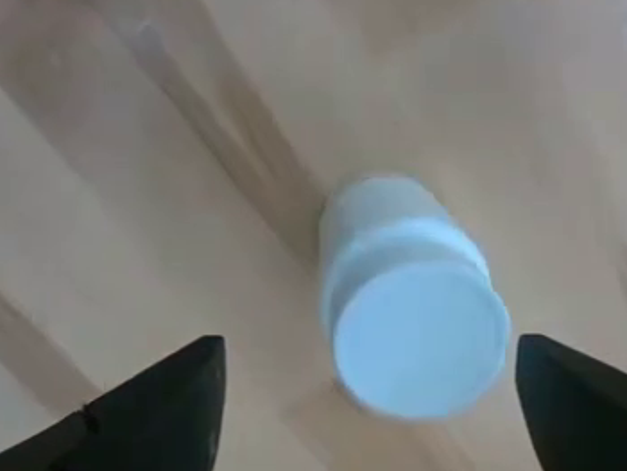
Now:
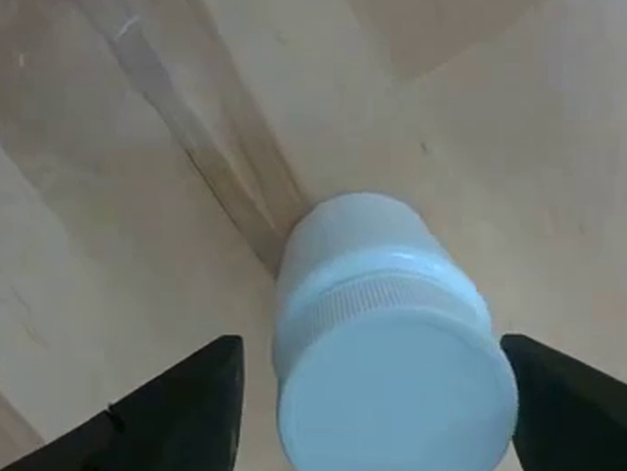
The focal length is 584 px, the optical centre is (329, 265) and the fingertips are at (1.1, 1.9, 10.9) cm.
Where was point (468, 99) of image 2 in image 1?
[434, 75]
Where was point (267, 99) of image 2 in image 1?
[265, 85]
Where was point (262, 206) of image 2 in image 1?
[269, 179]
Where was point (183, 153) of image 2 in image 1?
[196, 135]
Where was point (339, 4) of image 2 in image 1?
[319, 1]
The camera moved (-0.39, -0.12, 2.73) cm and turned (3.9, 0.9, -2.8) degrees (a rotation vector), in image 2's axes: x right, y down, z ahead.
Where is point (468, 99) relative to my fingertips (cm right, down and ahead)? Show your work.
In image 1: (434, 75)
Lens distortion: small
Corrected for the turn = (434, 75) rotated by (-3.9, -0.9, 2.8) degrees = (431, 123)
Parallax in x = 431 − 468 = -37 px
Pixels from centre = 431 − 329 = 102 px
Depth = (focal length × move right − pixels from centre × move ahead) / parallax = (584 × (-0.39) − 102 × 2.73) / (-37) = (-227.76 − 278.46) / (-37) = -506.22 / (-37) = 13.7 cm
Right of the camera = (x − centre x) × depth / focal length = (468 − 329) × 13.7 / 584 = 3.3 cm
Down from the camera = (y − centre y) × depth / focal length = (99 − 265) × 13.7 / 584 = -3.9 cm
From the fingertips = (right, down, depth) − fingertips = (3.3, -3.9, 13.7) − (1.1, 1.9, 10.9) = (2.2, -5.8, 2.8) cm
Between the fingers? no
